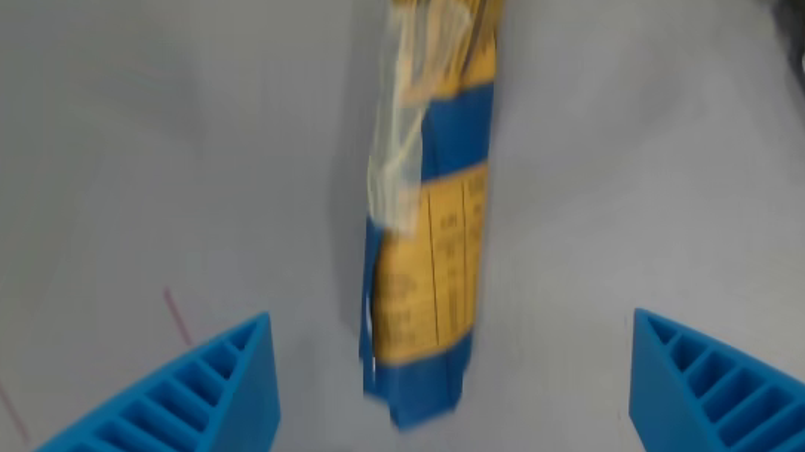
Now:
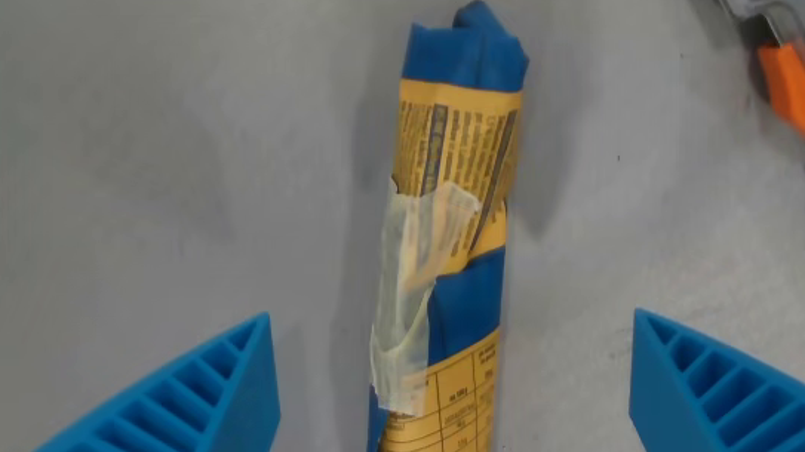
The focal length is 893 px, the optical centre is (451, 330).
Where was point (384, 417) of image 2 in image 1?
[379, 238]
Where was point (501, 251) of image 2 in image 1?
[490, 87]
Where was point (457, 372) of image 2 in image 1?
[448, 199]
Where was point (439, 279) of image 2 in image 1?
[432, 102]
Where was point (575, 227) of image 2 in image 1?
[558, 69]
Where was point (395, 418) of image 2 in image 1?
[389, 238]
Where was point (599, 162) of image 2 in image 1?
[581, 3]
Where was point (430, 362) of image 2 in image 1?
[423, 180]
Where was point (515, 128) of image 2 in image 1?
out of view
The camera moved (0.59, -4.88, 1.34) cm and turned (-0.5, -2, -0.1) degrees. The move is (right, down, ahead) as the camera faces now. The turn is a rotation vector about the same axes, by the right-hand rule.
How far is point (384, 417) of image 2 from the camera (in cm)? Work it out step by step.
Same point in image 1: (379, 238)
Lens distortion: small
Without the rotation = (379, 238) rotated by (0.5, 2, 0.1) degrees = (410, 230)
Disparity in y = 230 - 417 = -187 px
Pixels from centre = 230 - 330 = -100 px
Depth = (focal length * move down - pixels from centre * move ahead) / disparity = (893 * (-4.88) - (-100) * 1.34) / (-187) = (-4357.84 - (-134)) / (-187) = -4223.84 / (-187) = 22.6 cm
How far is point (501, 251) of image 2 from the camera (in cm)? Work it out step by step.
Same point in image 1: (490, 87)
Lens distortion: small
Without the rotation = (490, 87) rotated by (0.5, 2, 0.1) degrees = (522, 78)
Disparity in y = 78 - 251 = -173 px
Pixels from centre = 78 - 330 = -252 px
Depth = (focal length * move down - pixels from centre * move ahead) / disparity = (893 * (-4.88) - (-252) * 1.34) / (-173) = (-4357.84 - (-337.68)) / (-173) = -4020.16 / (-173) = 23.2 cm
